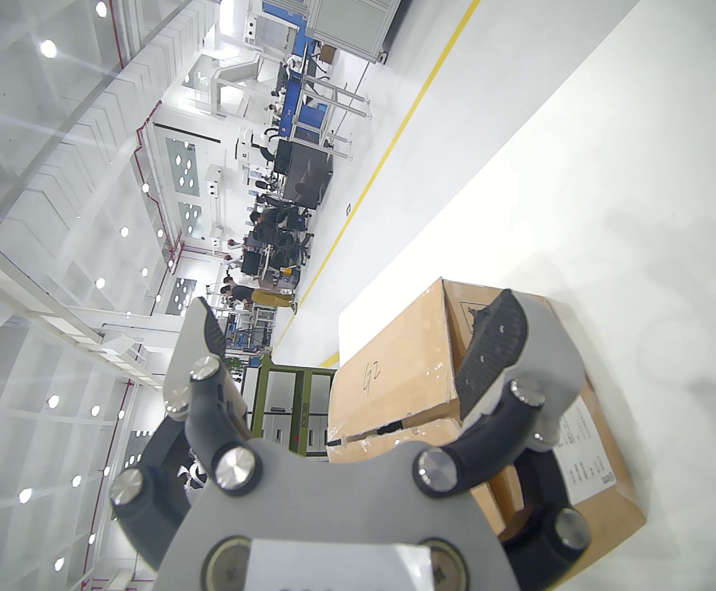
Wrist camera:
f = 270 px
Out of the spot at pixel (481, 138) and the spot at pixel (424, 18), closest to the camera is the spot at pixel (481, 138).
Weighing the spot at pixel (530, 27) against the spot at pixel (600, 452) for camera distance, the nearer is the spot at pixel (600, 452).
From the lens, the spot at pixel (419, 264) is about 58 cm away.
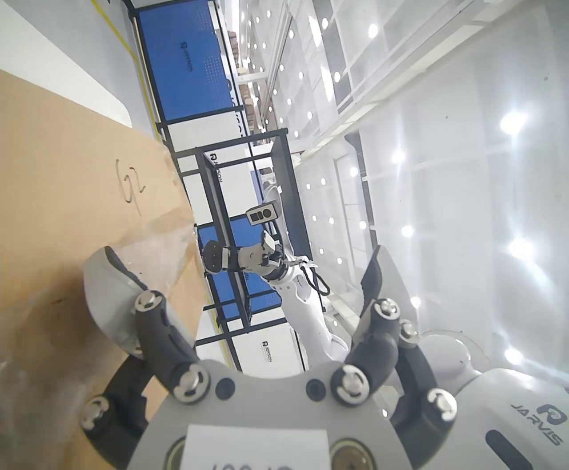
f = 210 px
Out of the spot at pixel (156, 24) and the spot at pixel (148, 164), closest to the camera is the spot at pixel (148, 164).
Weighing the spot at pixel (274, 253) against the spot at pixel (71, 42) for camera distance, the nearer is the spot at pixel (274, 253).
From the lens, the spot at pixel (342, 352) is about 54 cm away.
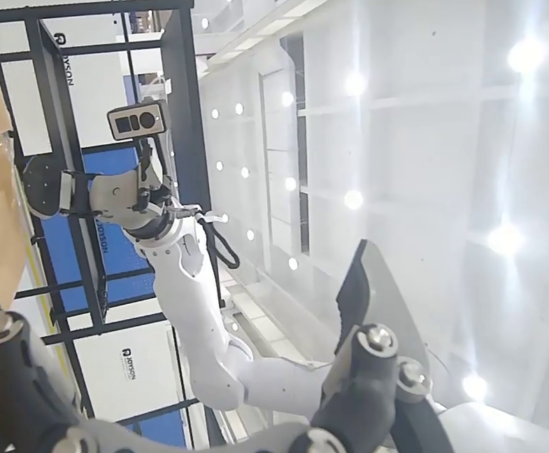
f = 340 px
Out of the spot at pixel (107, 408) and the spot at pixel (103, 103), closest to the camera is the spot at pixel (103, 103).
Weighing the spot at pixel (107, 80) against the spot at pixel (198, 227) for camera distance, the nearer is the spot at pixel (198, 227).
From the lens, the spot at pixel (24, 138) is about 230 cm away.
